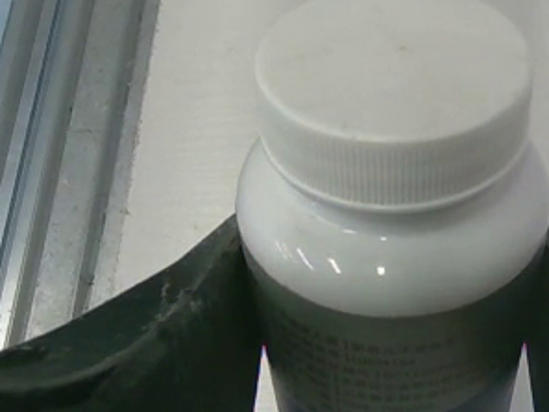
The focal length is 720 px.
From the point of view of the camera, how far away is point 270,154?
0.336ft

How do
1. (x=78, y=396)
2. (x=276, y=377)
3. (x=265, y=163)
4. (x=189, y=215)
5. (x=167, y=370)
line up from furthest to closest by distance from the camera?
(x=189, y=215) → (x=276, y=377) → (x=265, y=163) → (x=167, y=370) → (x=78, y=396)

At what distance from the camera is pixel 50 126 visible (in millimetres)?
405

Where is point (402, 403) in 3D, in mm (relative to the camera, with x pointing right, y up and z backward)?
(20, -31, -115)

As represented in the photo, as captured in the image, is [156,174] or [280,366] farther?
[156,174]

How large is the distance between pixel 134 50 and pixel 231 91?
0.07 m

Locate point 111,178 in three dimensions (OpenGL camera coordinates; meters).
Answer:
(-0.081, 0.015, -0.387)

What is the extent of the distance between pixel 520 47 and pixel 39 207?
33.5 centimetres

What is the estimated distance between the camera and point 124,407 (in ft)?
0.24

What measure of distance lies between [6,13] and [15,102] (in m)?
0.06

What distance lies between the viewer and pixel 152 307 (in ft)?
0.32

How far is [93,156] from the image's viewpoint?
15.48 inches

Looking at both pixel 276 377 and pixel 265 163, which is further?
pixel 276 377

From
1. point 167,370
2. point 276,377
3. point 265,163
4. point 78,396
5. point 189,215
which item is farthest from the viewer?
point 189,215

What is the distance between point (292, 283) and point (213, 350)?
0.01 meters

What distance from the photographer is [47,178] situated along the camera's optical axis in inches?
15.63

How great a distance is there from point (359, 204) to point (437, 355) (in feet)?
0.10

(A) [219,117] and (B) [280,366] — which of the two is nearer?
(B) [280,366]

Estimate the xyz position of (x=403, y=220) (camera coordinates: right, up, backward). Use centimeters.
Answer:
(1.7, -0.2, -9.5)

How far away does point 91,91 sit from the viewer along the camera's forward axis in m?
0.41

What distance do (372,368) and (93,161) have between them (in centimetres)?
30.5

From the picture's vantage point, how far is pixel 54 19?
0.42 metres

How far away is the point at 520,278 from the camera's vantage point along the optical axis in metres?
0.11
